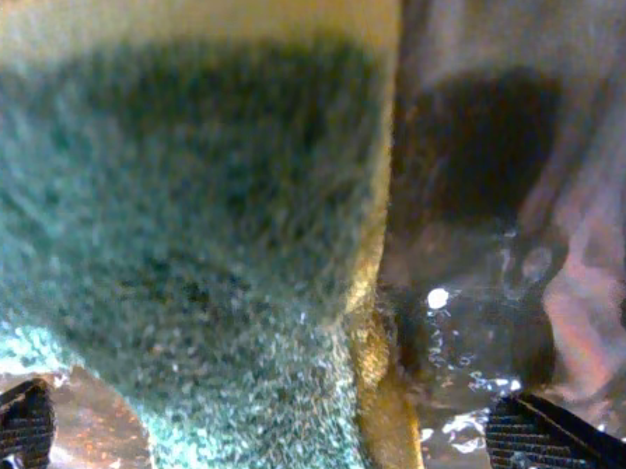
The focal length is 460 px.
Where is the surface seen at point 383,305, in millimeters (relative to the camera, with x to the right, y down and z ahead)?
(12, 13, 81)

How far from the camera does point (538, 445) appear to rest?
0.081 metres

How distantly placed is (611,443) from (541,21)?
6.0 centimetres

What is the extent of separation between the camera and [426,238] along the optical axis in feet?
0.235

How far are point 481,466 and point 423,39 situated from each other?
4.22 inches

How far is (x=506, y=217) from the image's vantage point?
2.72 inches

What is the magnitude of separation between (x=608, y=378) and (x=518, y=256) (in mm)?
40

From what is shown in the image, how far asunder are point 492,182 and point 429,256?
0.60 inches

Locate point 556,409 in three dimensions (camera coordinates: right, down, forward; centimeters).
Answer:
(4.1, 3.0, 8.1)

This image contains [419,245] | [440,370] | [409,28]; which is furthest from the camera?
[440,370]

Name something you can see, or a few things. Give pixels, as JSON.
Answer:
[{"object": "sponge", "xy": [104, 228]}]

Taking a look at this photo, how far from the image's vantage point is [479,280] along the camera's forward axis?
77 millimetres

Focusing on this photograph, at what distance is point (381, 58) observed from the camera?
54 millimetres

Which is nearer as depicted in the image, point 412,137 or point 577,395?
point 412,137

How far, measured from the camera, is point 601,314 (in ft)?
0.269

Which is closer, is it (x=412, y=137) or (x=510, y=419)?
(x=412, y=137)

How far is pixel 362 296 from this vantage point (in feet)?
0.255

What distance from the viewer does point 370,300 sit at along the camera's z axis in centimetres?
7.9
